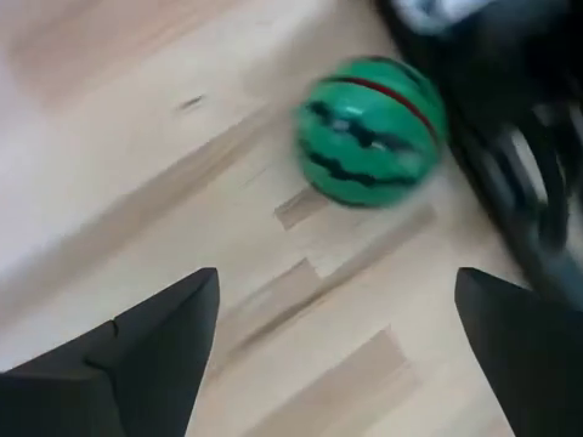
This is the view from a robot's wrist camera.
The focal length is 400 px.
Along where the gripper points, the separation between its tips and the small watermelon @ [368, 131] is 0.046 m.
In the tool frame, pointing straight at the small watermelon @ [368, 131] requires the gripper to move up.
